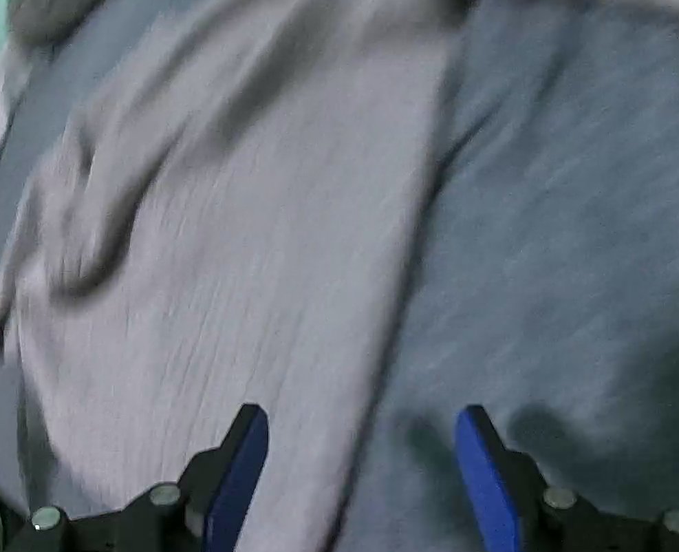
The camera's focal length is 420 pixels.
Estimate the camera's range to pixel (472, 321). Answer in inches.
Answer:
about 6.3 inches
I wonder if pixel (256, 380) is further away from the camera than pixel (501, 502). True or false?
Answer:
true
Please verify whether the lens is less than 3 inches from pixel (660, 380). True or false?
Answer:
false
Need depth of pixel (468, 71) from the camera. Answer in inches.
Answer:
about 7.6 inches
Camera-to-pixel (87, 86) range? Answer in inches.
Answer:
about 20.7 inches
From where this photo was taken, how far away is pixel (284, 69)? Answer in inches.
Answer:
about 9.4 inches
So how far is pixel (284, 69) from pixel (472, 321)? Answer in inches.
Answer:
about 7.4 inches
